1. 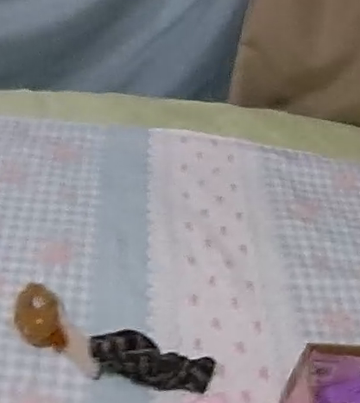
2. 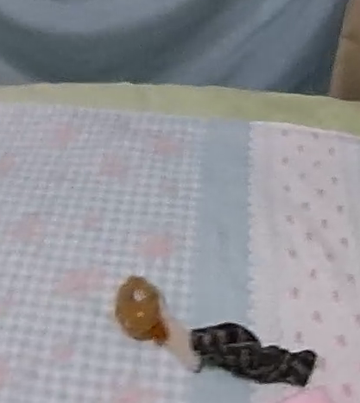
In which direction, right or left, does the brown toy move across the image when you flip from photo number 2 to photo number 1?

left

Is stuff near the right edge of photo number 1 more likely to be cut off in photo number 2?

yes

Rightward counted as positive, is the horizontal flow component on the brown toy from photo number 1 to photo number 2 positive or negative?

positive

